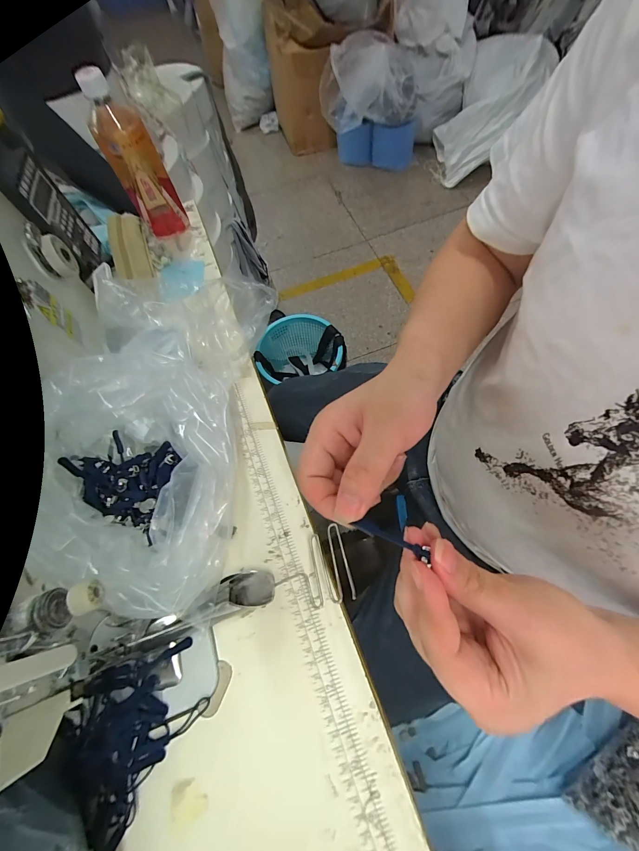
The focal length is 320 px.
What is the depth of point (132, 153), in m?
0.42
